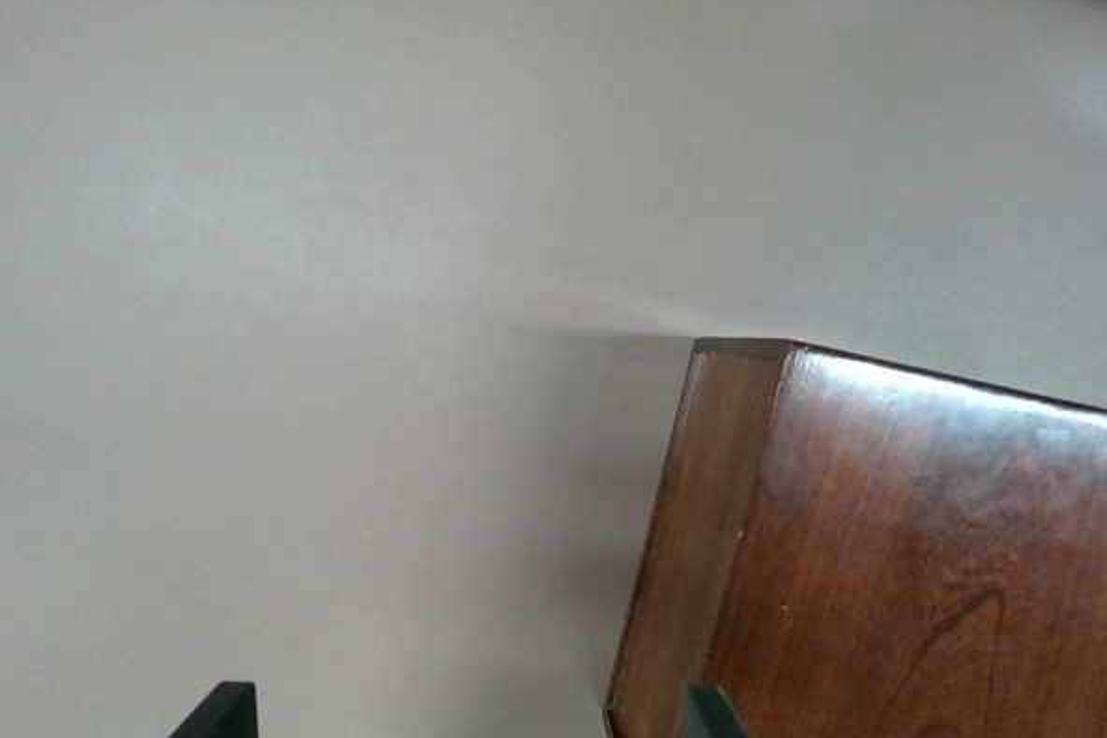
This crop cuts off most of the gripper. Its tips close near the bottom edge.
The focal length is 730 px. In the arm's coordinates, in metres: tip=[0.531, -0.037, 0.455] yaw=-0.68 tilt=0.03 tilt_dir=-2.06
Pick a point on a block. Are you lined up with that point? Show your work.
Block: at (876, 552)
Spot straight below the gripper: (499, 457)
Gap right in the image ≈ 0.221 m
Gap up in the image ≈ -0.033 m
Image right, in the arm's axes = (cos(yaw), sin(yaw)) = (cos(-0.68), sin(-0.68)) = (0.778, -0.629)
Image up, in the arm's axes = (-sin(yaw), cos(yaw)) = (0.629, 0.778)
Move = gap right × image right + gap up × image up = 0.221 × (0.778, -0.629) + (-0.033) × (0.629, 0.778) = (0.151, -0.165) m
Target = tip + move = (0.531, -0.037) + (0.151, -0.165) = (0.682, -0.202) m
Distance to move = √(0.151² + (-0.165)²) = 0.224 m
Lined up (within 0.02 m)? 0.224 ≥ 0.02, so no
